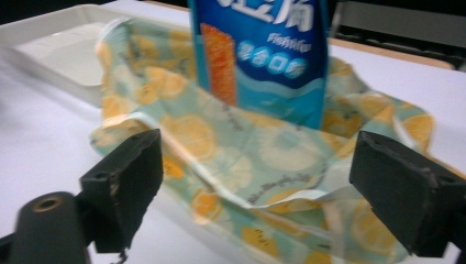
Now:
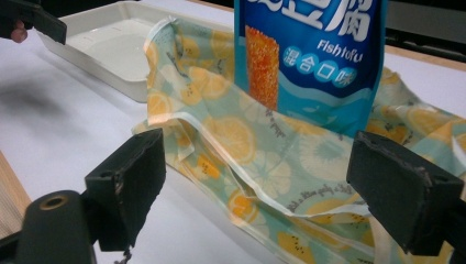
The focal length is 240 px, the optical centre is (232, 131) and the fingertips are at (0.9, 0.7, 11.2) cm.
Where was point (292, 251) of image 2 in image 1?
[256, 244]
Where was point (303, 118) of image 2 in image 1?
[263, 111]
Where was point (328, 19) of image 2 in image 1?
[275, 12]
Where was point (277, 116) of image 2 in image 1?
[234, 110]
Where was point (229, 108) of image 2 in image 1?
[187, 106]
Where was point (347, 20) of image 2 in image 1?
[292, 12]
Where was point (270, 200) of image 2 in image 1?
[231, 195]
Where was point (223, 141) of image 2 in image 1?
[182, 140]
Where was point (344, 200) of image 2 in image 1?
[300, 188]
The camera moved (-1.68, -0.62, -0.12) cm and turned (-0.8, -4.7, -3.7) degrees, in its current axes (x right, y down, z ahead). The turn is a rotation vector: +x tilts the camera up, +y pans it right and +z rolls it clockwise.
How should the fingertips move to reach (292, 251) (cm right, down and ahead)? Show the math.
Match in image 1: (256, 244)
Lens distortion: small
Without the rotation = (256, 244) rotated by (0.8, 4.7, 3.7) degrees = (269, 243)
Parallax in x = 269 − 292 = -23 px
Pixels from centre = 269 − 232 = 37 px
Depth = (focal length × move right − pixels from centre × move ahead) ÷ parallax = (240 × (-1.68) − 37 × (-0.12)) ÷ (-23) = (-403.2 − (-4.44)) ÷ (-23) = -398.76 ÷ (-23) = 17.3 cm
Right of the camera = (x − centre x) × depth ÷ focal length = (292 − 232) × 17.3 ÷ 240 = 4.3 cm
Down from the camera = (y − centre y) × depth ÷ focal length = (251 − 131) × 17.3 ÷ 240 = 8.7 cm
Offset = (right, down, depth) − fingertips = (4.3, 8.7, 17.3) − (0.9, 0.7, 11.2) = (3.4, 8.0, 6.1) cm
Between the fingers? no
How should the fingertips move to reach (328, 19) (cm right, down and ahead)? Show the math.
Match in image 1: (275, 12)
Lens distortion: small
Without the rotation = (275, 12) rotated by (0.8, 4.7, 3.7) degrees = (304, 9)
Parallax in x = 304 − 328 = -24 px
Pixels from centre = 304 − 232 = 72 px
Depth = (focal length × move right − pixels from centre × move ahead) ÷ parallax = (240 × (-1.68) − 72 × (-0.12)) ÷ (-24) = (-403.2 − (-8.64)) ÷ (-24) = -394.56 ÷ (-24) = 16.4 cm
Right of the camera ≈ 6.6 cm
Down from the camera ≈ -7.8 cm
Offset = (right, down, depth) − fingertips = (6.6, -7.8, 16.4) − (0.9, 0.7, 11.2) = (5.7, -8.5, 5.2) cm
Between the fingers? no
